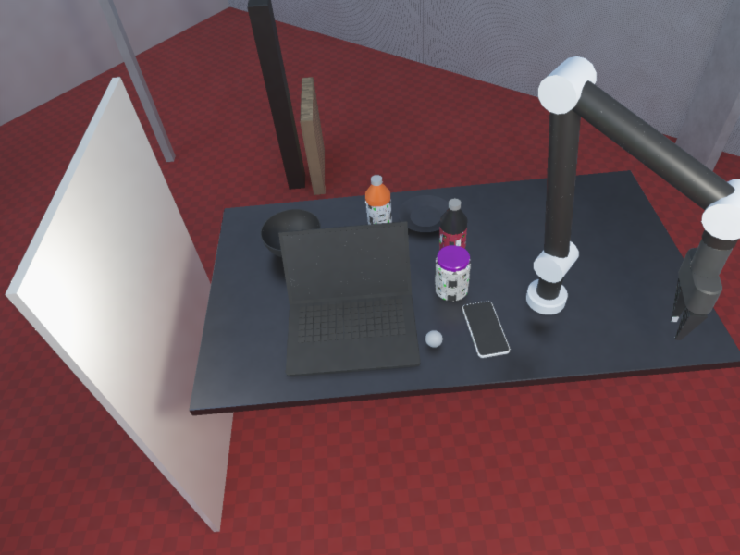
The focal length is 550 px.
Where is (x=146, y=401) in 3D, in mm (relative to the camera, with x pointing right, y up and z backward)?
(-556, -310, -1379)

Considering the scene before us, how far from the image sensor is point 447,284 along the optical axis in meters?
1.366

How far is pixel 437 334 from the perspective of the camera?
1305 mm

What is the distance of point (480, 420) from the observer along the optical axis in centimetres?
204.1

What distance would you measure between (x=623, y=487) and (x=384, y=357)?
43.36 inches

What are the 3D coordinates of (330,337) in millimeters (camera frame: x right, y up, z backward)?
(-96, -146, -1352)

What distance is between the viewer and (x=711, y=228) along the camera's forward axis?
947mm

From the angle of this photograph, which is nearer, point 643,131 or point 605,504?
point 643,131

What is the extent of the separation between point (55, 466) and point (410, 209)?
161.1 cm

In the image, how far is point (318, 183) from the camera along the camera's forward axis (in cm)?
290.6

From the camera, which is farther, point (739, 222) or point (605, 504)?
point (605, 504)

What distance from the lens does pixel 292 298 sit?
1.424m

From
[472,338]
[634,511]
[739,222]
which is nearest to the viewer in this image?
[739,222]

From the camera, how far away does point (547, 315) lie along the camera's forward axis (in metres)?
1.364

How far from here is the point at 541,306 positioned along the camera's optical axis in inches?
53.04

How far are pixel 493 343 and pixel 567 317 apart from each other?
204mm

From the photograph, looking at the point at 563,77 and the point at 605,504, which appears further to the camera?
the point at 605,504

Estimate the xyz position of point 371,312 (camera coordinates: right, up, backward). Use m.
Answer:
(0.003, -0.087, -1.396)

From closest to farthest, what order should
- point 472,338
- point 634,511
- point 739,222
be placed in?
point 739,222 → point 472,338 → point 634,511

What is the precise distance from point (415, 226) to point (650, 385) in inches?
46.60

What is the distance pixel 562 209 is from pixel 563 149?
144mm

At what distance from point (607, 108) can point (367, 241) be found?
24.42 inches

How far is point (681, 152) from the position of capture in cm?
93.9
